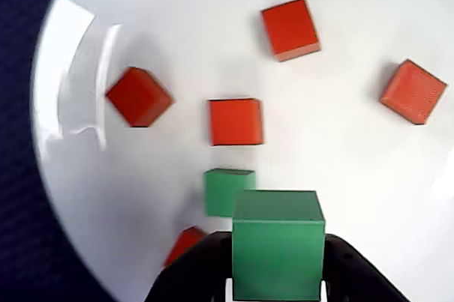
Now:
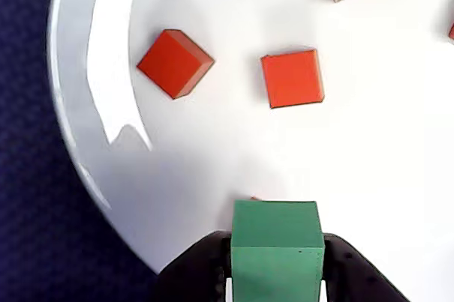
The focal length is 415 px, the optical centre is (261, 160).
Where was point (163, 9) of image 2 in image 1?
[139, 49]
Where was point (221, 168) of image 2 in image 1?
[165, 193]
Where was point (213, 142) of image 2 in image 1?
[162, 169]
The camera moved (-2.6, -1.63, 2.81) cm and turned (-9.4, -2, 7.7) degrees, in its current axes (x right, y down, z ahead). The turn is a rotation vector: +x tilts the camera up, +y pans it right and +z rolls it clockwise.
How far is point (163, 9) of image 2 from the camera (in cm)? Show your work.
In image 1: (139, 49)
Lens distortion: too large to triangulate
Estimated depth ≈ 18.5 cm
